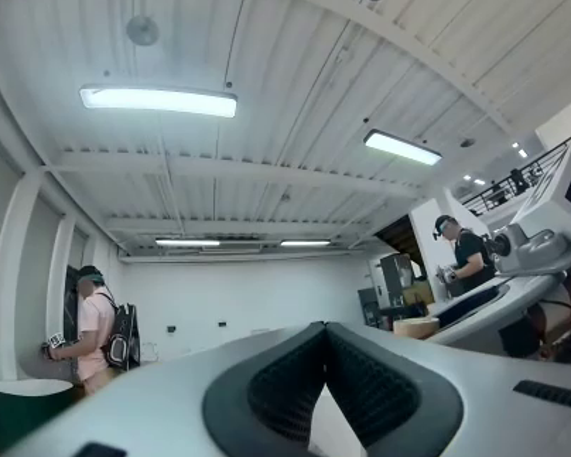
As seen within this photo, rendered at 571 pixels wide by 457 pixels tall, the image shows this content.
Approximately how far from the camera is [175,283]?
4.793m

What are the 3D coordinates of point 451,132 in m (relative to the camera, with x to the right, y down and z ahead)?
(2.329, -1.400, 2.321)

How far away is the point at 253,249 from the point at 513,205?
10.186m

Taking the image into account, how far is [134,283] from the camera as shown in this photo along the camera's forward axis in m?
4.554

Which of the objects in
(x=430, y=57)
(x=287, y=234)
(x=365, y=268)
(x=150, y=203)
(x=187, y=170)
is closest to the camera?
(x=430, y=57)

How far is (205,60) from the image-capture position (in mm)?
1475

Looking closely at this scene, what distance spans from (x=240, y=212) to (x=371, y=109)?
2.944 metres

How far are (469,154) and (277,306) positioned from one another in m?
5.211

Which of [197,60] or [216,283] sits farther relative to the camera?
[216,283]

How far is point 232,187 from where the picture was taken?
3.308m

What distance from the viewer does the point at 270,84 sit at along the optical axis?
1.754m

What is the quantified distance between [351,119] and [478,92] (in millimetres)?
1634

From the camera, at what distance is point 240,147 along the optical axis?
253.8 cm

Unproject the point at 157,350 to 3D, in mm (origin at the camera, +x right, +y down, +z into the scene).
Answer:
(-2921, 2673, 4185)

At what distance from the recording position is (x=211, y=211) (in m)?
3.976

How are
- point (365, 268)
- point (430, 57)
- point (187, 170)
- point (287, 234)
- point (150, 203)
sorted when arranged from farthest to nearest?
point (365, 268)
point (287, 234)
point (150, 203)
point (187, 170)
point (430, 57)

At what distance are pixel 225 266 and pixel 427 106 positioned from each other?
200.64 inches

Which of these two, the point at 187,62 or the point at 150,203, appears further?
the point at 150,203

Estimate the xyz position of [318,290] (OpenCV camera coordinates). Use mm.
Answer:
(839, 1634, 5404)

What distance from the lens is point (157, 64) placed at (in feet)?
3.911

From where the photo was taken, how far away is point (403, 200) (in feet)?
13.861

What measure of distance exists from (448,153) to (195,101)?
3632mm

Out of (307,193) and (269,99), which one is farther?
(307,193)
